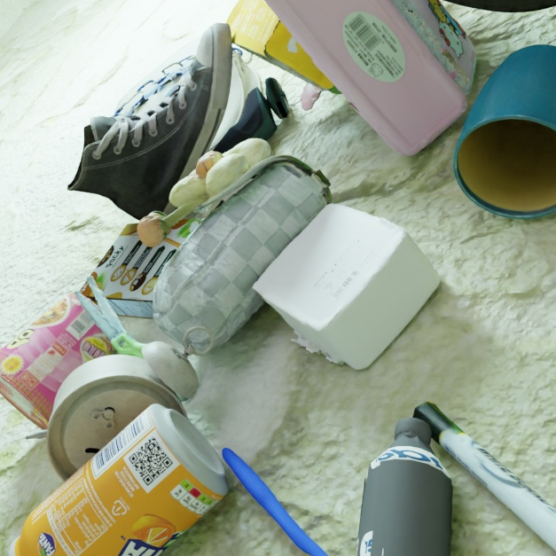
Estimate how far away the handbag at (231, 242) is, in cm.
66.5
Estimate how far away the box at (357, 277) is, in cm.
59.0
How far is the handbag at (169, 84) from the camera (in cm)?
99.5
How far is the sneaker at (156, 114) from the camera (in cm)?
85.7
